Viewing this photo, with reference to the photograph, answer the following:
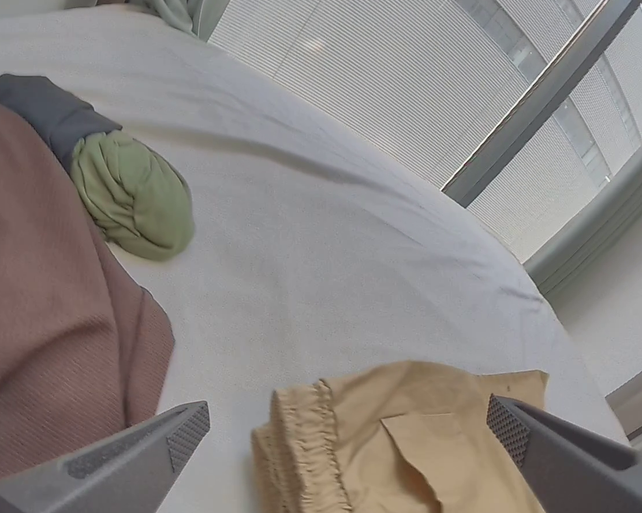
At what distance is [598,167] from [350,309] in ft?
6.073

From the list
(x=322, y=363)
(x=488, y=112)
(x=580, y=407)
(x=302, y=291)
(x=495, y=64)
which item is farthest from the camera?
(x=488, y=112)

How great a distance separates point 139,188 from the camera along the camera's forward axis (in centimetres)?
21.2

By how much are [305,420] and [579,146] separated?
1.803 metres

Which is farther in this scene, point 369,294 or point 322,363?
point 369,294

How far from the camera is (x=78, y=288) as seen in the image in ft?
0.467

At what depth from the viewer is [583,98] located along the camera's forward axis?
1.011 metres

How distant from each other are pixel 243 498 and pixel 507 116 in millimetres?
1624

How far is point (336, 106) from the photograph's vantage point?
115.6 centimetres

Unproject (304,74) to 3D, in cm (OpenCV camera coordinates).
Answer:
(-7.3, -71.6, 106.7)

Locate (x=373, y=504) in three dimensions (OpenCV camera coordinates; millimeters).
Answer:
(26, 133, 130)

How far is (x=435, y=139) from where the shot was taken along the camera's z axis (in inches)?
50.00

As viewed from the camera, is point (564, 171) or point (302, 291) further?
point (564, 171)

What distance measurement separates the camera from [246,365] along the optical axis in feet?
0.685

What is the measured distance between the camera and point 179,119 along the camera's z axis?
38.6 cm

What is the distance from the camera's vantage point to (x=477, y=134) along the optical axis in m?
1.257

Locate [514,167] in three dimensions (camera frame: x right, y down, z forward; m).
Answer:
(0.947, -0.440, 1.258)

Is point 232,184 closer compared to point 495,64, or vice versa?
point 232,184

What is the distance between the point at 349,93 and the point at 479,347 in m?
1.086

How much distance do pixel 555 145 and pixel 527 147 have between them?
178 mm

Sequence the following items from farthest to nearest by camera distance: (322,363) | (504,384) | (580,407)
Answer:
(580,407) → (504,384) → (322,363)

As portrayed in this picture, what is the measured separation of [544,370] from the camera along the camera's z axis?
1.686 feet

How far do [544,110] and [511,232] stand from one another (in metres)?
0.695
